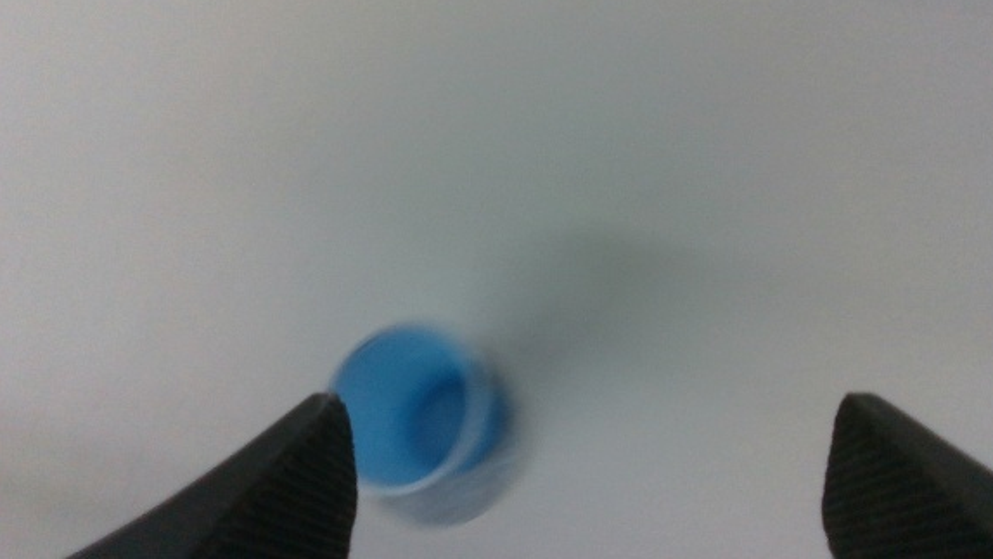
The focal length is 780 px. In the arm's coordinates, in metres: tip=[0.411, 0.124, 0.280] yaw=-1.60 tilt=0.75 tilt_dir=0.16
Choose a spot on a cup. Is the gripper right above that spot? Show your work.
Cup: at (416, 421)
Going straight down, the gripper lands at: (665, 536)
Offset right in the image ≈ -0.118 m
Offset up in the image ≈ 0.053 m
Image right, in the arm's axes = (cos(yaw), sin(yaw)) = (cos(-1.60), sin(-1.60)) = (-0.029, -1.000)
Image up, in the arm's axes = (-sin(yaw), cos(yaw)) = (1.000, -0.029)
Move = offset right · image right + offset up · image up = -0.118 · (-0.029, -1.000) + 0.053 · (1.000, -0.029) = (0.056, 0.116) m
Target = tip + move = (0.411, 0.124) + (0.056, 0.116) = (0.467, 0.240) m
Length of the move = √(0.056² + 0.116²) = 0.129 m
Lined up (within 0.02 m)? 0.129 ≥ 0.02, so no
